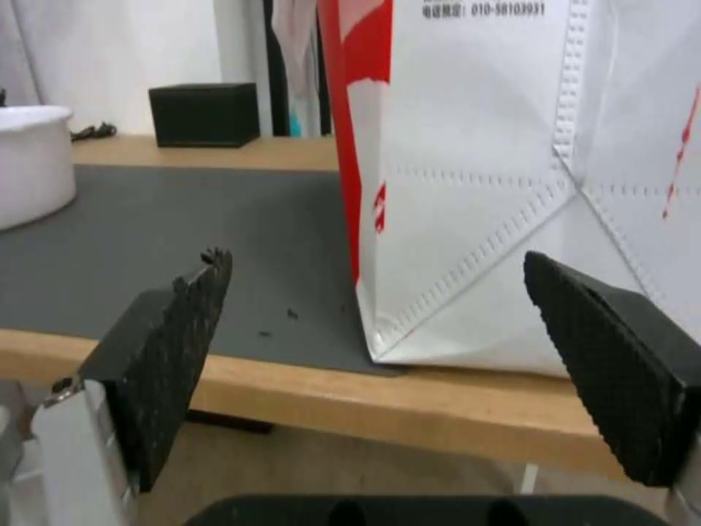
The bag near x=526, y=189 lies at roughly 0.212 metres from the camera.
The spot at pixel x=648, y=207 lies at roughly 0.205 metres from the camera.
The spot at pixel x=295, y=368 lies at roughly 0.264 metres from the camera.
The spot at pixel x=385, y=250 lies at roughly 0.239 metres from the camera.
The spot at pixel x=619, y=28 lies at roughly 0.182 metres from the camera.
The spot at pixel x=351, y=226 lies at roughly 0.270 metres from the camera.
